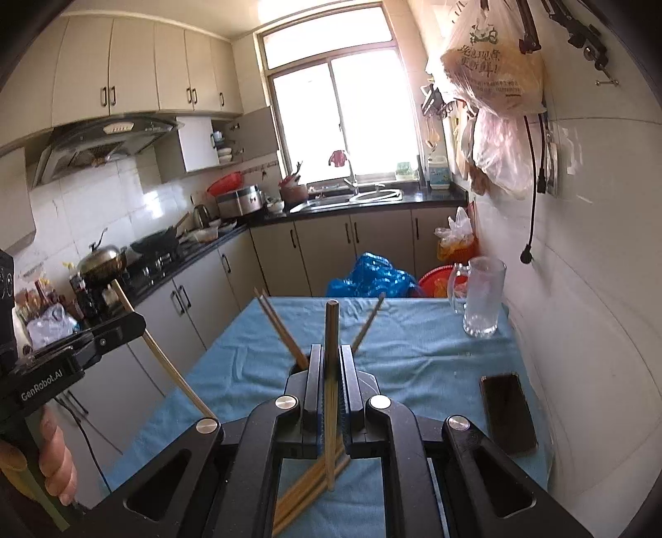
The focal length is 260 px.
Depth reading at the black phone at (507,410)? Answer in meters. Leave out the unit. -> 0.29
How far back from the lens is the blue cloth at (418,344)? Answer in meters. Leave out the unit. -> 0.48
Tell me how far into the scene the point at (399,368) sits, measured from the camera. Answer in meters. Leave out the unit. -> 0.44
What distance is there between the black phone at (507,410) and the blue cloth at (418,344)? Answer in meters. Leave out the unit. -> 0.23
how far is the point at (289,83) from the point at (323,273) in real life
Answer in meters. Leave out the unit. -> 1.68
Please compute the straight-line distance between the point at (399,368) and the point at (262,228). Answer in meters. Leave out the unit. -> 1.47
